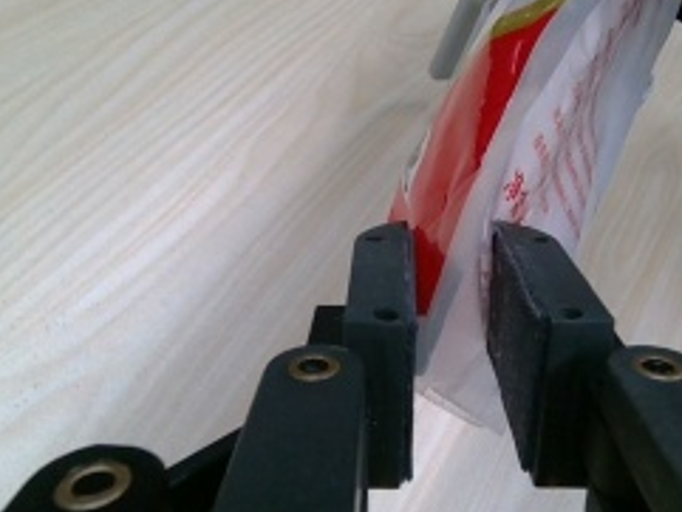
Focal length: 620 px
how far between pixel (171, 369) and pixel (457, 267)
(Unit: centimeters) No need to be exact.
Answer:
18
how far between pixel (239, 145) and pixel (256, 97)
(Unit: centimeters) No need to be exact.
Answer:
4
how far between pixel (21, 224) and pixel (117, 222)
(Unit: centimeters) No need to be exact.
Answer:
4
Pixel (52, 210) vs pixel (457, 267), which is nearer the lens?
Answer:
pixel (457, 267)
If I'm looking through this camera, how far away is pixel (256, 97), in centimeters? No need to be exact.
Answer:
36
What's the camera's distance to pixel (21, 224), in centimeters? No need to be exact.
Answer:
29
What distance separates pixel (117, 222) from the camera, in centimeters? No need to be exact.
Answer:
30
Report the depth value at pixel (239, 145). (Unit: centimeters) No need to be exact.
Answer:
34
